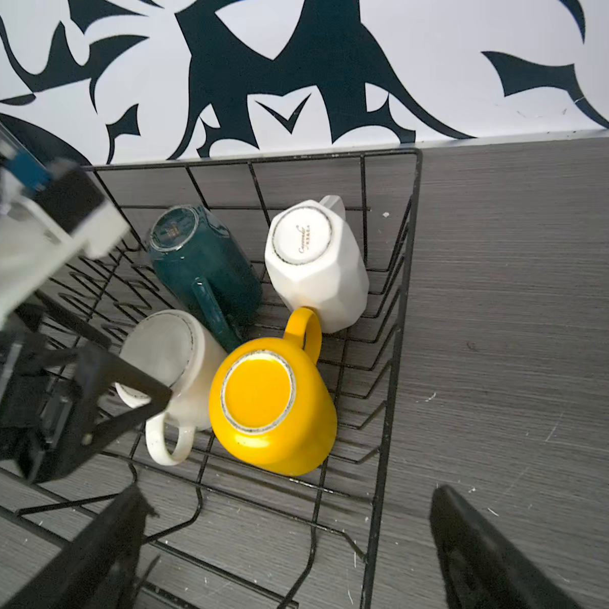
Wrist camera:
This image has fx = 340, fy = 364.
> If the arm was aimed at the yellow mug at (272, 409) but stopped at the white mug at (170, 347), on which side of its target did it miss, left or right?
Left
> With the camera turned upside down around its lens axis, which side of the yellow mug at (272, 409) would the white mug at (170, 347) be on, left or right?
Right
